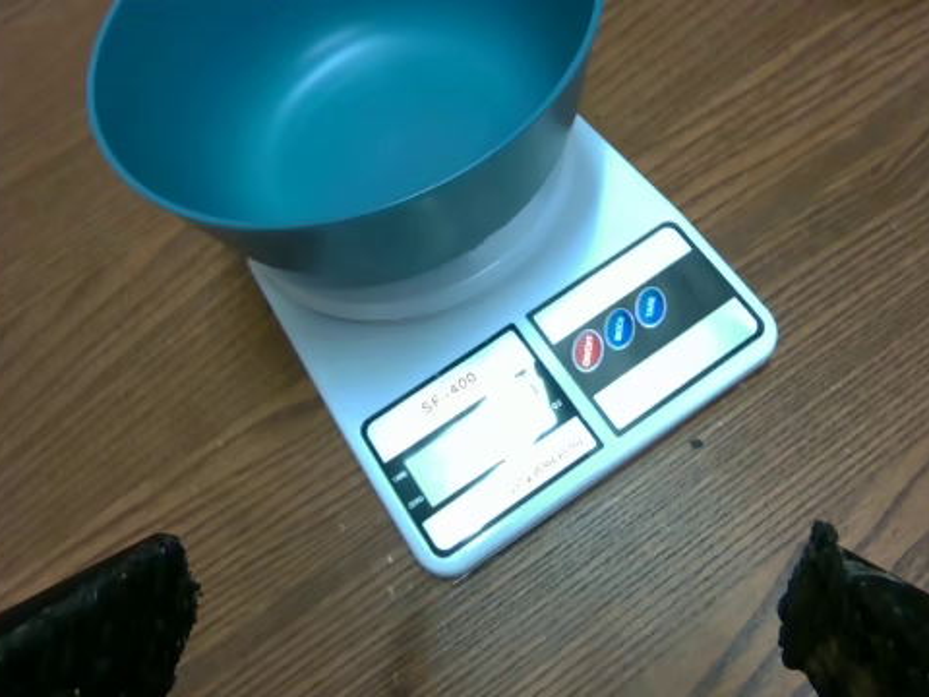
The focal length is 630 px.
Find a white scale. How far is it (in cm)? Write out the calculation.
Pixel: (506, 368)
Opposite edges: (341, 428), (690, 223)
Apparent size = sqrt((690 - 341)^2 + (428 - 223)^2) = 405 px
True size ≈ 15.2 cm
Depth = focal length * true size / apparent size = 630 * 15.2 / 405 = 23.6 cm
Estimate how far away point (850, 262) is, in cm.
24.9
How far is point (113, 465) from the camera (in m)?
0.258
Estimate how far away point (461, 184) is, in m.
0.167
